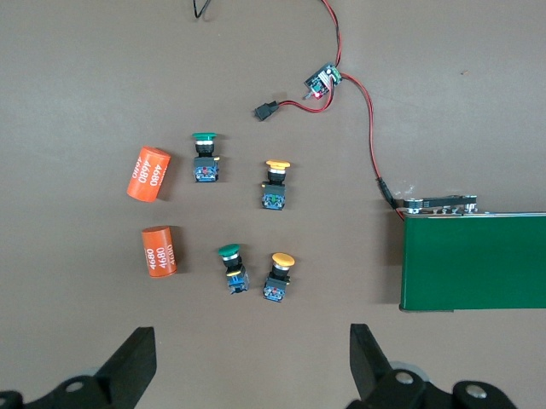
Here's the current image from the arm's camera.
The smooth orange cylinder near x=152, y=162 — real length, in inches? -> 3.4 inches
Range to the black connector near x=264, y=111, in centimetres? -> 52.6 centimetres
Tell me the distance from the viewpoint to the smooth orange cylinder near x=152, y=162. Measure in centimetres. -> 51.4 centimetres
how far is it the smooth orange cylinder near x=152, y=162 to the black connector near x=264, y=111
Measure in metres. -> 0.194 metres
